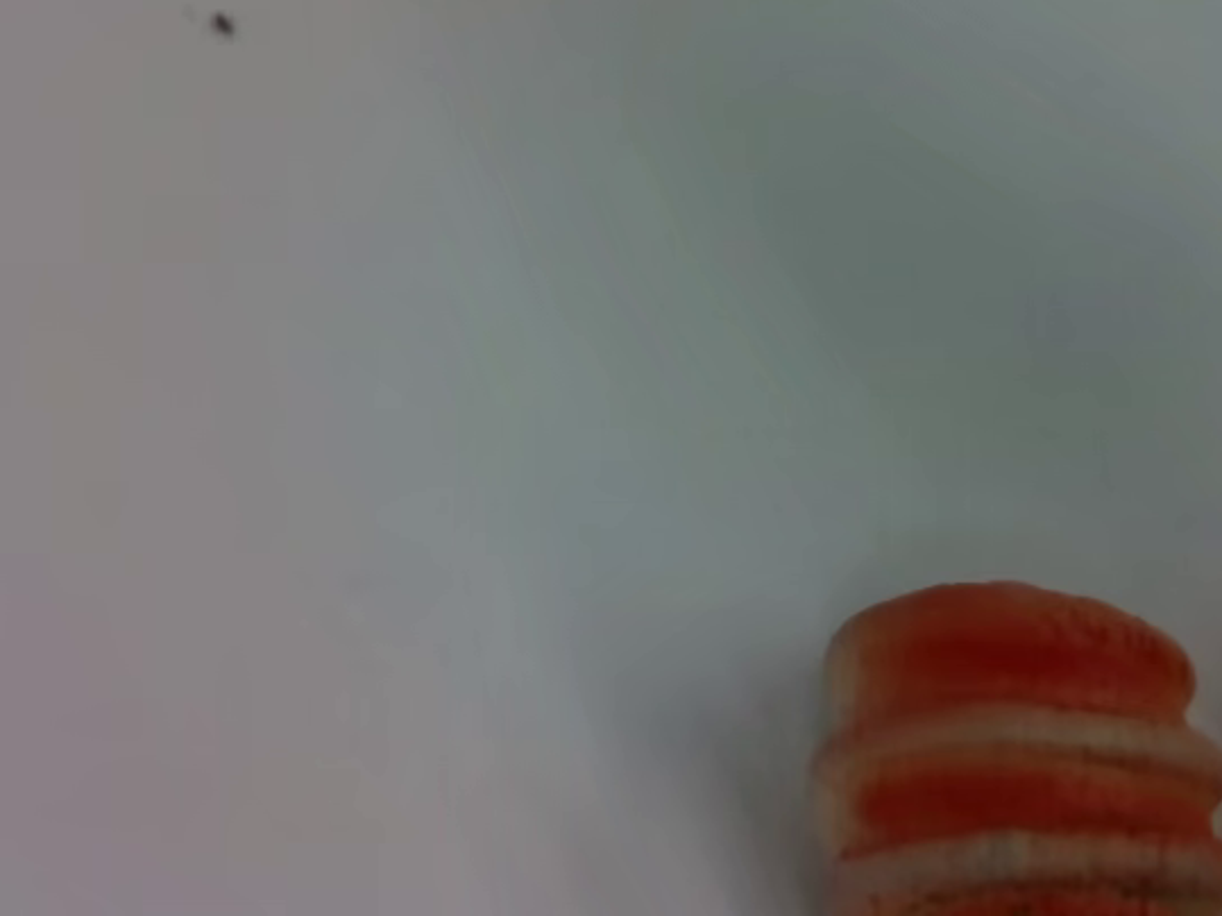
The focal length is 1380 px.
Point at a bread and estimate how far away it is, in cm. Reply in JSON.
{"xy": [1019, 758], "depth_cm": 19.5}
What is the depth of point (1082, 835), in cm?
19.1
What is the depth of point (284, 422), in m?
0.238
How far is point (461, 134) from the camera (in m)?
0.267
